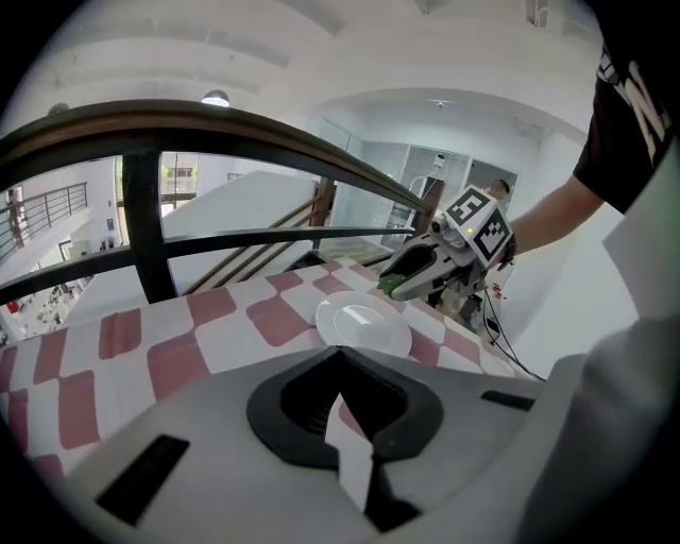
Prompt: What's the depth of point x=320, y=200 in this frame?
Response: 211.1cm

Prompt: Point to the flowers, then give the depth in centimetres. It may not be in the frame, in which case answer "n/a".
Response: n/a

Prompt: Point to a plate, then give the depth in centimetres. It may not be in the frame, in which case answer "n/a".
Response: x=364, y=323, 24.8cm

